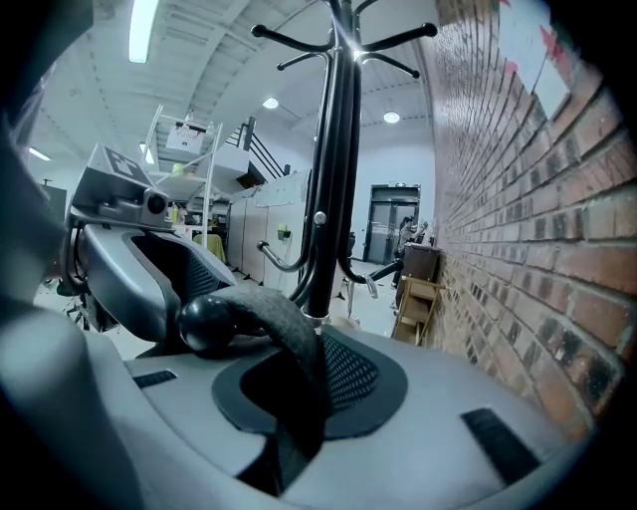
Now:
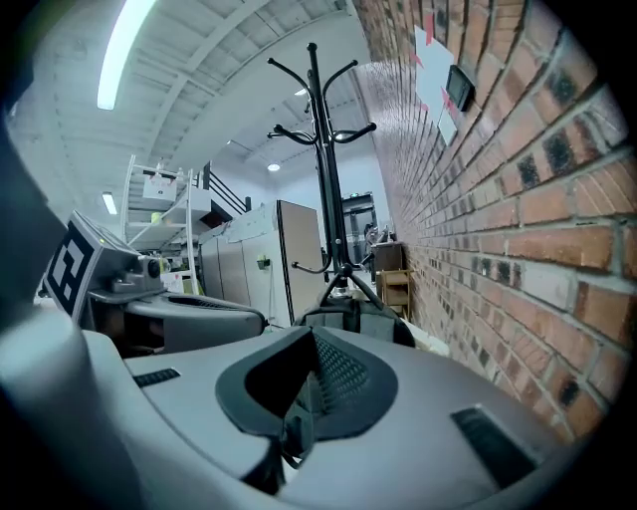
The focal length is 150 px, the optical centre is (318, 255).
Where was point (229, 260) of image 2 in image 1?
[253, 224]
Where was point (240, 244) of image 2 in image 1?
[266, 210]
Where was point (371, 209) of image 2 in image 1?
[415, 205]
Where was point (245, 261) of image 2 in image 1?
[268, 228]
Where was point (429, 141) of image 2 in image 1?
[514, 119]
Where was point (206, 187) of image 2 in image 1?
[246, 148]
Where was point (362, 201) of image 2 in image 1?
[407, 193]
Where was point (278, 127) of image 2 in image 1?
[259, 28]
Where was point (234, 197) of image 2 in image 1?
[273, 163]
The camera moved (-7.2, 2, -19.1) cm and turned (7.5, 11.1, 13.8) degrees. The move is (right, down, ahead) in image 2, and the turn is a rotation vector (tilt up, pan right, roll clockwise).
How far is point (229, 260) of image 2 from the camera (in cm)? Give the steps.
Match in image 1: (253, 224)
Lens distortion: too large to triangulate
Depth ≈ 241.5 cm
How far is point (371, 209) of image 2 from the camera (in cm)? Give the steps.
Match in image 1: (415, 205)
Lens distortion: too large to triangulate
Depth ≈ 469.1 cm
